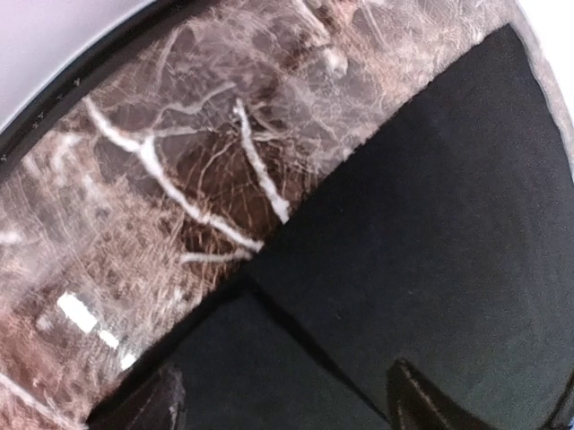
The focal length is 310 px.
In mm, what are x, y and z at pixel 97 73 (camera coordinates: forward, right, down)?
(116, -85, -66)

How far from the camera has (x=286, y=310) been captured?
147 millimetres

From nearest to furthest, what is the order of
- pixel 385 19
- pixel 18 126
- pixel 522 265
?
1. pixel 18 126
2. pixel 385 19
3. pixel 522 265

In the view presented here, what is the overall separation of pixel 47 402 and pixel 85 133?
0.152m

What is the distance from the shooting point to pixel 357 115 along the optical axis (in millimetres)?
148

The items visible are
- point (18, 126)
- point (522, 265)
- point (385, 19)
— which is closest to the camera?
point (18, 126)

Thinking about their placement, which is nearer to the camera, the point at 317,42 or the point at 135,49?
the point at 135,49

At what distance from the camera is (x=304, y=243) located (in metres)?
0.146

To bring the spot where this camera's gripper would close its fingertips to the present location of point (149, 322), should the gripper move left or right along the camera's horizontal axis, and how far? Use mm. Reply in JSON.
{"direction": "left", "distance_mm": 64}

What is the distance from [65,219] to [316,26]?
156 millimetres

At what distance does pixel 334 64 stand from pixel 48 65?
14.5 centimetres

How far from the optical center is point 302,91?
14.0cm

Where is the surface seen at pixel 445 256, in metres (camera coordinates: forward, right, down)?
(0.169, 0.102, 0.025)

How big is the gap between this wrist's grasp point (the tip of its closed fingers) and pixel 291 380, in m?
0.068

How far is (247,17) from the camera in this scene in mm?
131

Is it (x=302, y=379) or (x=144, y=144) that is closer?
(x=144, y=144)

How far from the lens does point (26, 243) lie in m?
0.113

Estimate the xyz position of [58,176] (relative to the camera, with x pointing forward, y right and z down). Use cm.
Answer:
(11.6, -10.1, -1.8)

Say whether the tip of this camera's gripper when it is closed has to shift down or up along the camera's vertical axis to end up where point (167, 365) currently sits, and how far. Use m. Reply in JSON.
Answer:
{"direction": "down", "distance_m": 0.020}

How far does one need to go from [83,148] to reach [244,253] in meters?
0.090

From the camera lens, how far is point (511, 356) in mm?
206

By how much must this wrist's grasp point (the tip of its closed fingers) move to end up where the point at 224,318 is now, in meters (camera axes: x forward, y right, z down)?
(0.047, -0.028, -0.005)

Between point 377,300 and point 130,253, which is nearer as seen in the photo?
point 130,253

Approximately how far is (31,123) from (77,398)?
0.146 m

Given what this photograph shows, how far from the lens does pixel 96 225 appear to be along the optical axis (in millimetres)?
122

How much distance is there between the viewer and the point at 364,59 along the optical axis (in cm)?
14.7

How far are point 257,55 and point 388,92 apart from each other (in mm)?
73
